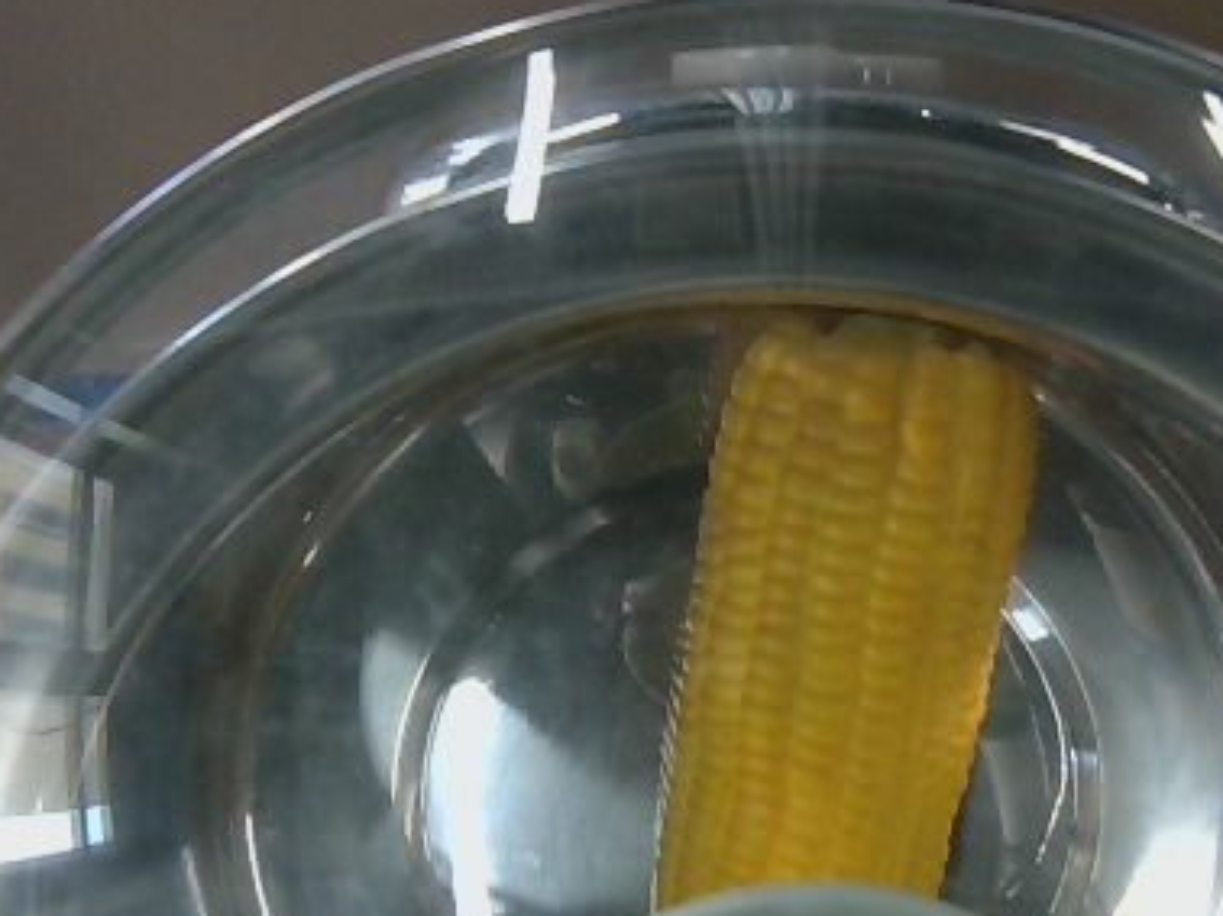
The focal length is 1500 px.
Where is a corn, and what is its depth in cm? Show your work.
Position in the image: (871, 464)
Edge pixels: (692, 597), (992, 647)
Span in the image = sqrt((992 - 692)^2 + (647 - 597)^2) = 304 px
Physical span ≈ 4.7 cm
Distance from the camera = focal length * physical span / span in the image = 1500 * 4.7 / 304 = 23.2 cm
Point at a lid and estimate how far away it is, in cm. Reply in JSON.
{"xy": [241, 707], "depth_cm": 24.4}
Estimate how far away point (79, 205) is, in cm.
30.0
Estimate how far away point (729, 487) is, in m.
0.231
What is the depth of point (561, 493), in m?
0.271
